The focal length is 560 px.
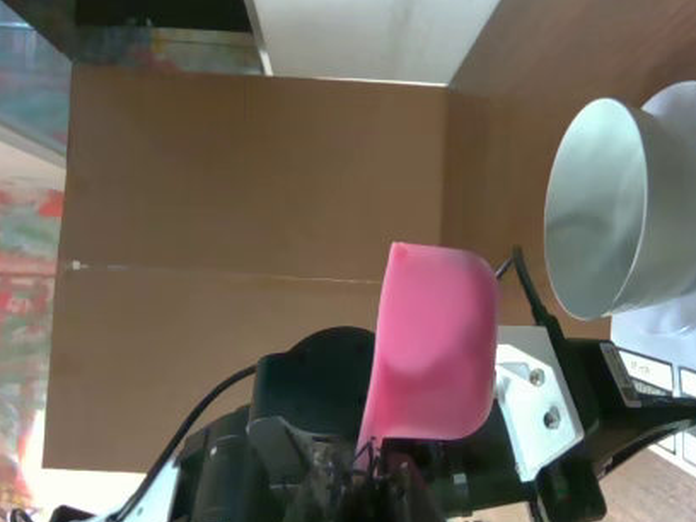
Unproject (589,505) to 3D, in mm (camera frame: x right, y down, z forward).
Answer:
(112, 114, 248)

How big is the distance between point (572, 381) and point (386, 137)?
96.4cm

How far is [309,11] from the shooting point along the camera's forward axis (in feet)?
2.873

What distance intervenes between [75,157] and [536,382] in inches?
44.44

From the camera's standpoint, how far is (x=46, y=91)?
195.4 centimetres

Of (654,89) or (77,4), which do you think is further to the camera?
(77,4)

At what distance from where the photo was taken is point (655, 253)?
248 millimetres

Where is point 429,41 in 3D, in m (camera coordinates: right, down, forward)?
(0.138, -0.370, 0.939)

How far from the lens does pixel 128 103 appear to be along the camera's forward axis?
1.146m

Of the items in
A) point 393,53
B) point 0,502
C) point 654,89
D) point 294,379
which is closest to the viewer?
point 294,379

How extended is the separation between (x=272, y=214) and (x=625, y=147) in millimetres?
866

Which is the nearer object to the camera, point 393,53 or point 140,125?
point 393,53

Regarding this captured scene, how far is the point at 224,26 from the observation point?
113.5cm

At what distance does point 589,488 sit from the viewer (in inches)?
9.90

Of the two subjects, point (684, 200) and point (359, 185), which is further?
point (359, 185)

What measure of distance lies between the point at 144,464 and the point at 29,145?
133.3 cm

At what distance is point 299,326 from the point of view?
1.120 m

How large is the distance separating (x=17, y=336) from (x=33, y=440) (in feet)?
1.595

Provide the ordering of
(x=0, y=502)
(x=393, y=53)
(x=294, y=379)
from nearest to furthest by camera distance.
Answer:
(x=294, y=379)
(x=393, y=53)
(x=0, y=502)

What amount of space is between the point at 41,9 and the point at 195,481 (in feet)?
3.540

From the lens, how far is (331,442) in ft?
0.744

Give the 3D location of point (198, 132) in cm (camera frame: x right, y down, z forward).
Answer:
(-29.9, -25.9, 113.9)

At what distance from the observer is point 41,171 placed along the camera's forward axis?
234.7 centimetres
